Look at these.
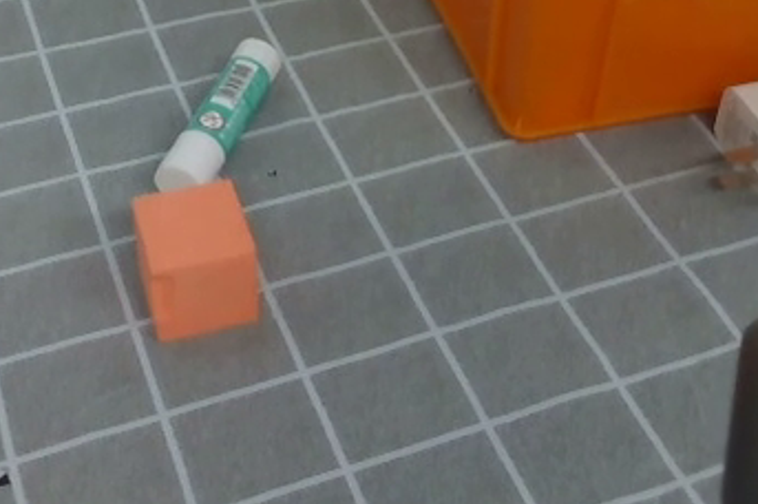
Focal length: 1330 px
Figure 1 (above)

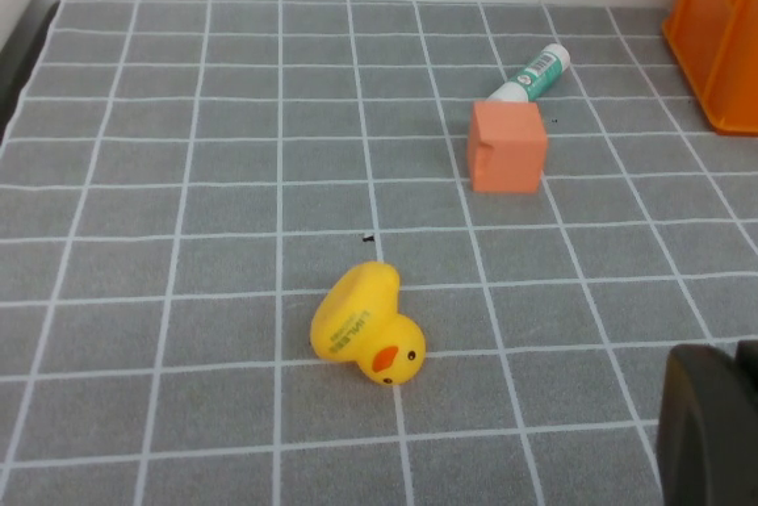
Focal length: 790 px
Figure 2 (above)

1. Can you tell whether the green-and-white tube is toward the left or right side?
right
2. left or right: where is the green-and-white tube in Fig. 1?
left
